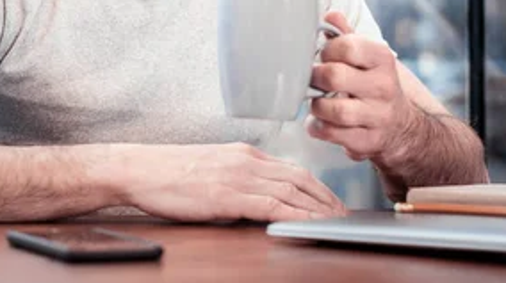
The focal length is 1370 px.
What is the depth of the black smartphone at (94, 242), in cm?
88.4
